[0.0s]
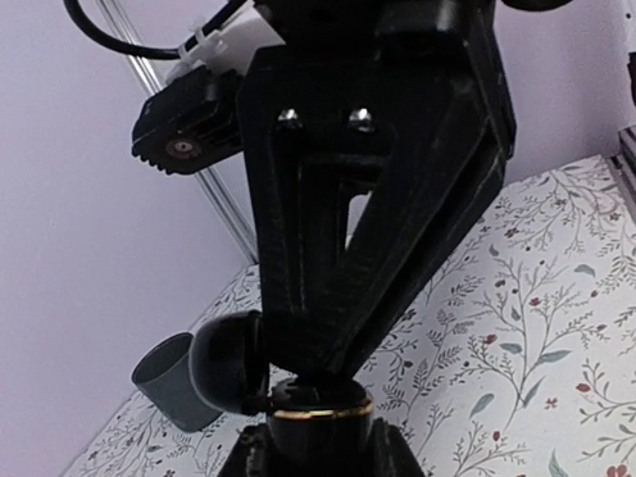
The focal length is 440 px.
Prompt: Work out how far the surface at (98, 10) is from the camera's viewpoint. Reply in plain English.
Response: That's 74.3cm.

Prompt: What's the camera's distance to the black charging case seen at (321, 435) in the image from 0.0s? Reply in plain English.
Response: Roughly 7.4cm.

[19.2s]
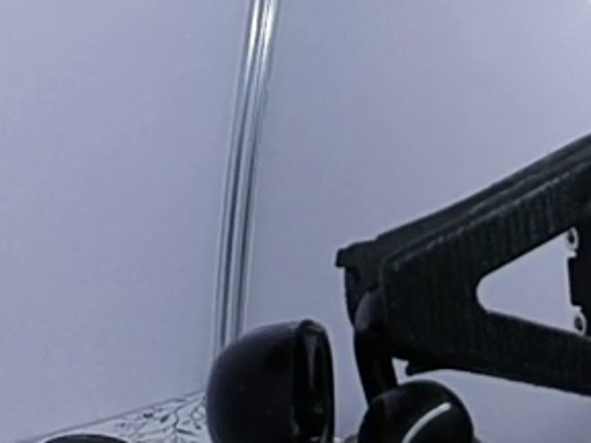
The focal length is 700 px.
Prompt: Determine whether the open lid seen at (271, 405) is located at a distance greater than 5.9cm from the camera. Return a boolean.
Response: true

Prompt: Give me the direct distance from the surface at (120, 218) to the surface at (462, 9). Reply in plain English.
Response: Best guess: 49.3cm.

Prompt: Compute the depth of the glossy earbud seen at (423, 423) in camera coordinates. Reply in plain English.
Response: About 8.2cm from the camera.

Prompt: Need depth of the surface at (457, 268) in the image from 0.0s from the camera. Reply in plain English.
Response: That's 49.1cm.

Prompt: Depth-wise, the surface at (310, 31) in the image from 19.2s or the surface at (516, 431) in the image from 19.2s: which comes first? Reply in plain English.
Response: The surface at (516, 431) in the image from 19.2s is in front.

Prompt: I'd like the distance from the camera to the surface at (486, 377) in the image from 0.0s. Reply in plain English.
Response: The surface at (486, 377) in the image from 0.0s sits about 32.3cm away.

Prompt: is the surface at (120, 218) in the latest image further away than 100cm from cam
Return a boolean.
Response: false

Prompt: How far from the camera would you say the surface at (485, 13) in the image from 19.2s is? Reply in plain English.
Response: It's about 80.3cm away.

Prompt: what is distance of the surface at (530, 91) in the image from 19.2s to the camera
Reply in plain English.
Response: About 77.3cm.

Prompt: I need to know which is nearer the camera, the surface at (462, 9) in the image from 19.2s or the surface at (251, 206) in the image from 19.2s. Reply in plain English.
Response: the surface at (462, 9) in the image from 19.2s

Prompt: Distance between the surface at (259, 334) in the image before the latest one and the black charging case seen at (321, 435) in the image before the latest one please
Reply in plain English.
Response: 3.3cm or so.

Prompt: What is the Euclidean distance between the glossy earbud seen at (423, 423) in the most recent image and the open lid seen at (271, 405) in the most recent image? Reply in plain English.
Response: 1.9cm or so.

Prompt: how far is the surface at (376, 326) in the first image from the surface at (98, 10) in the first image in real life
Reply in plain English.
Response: It's about 93.1cm.

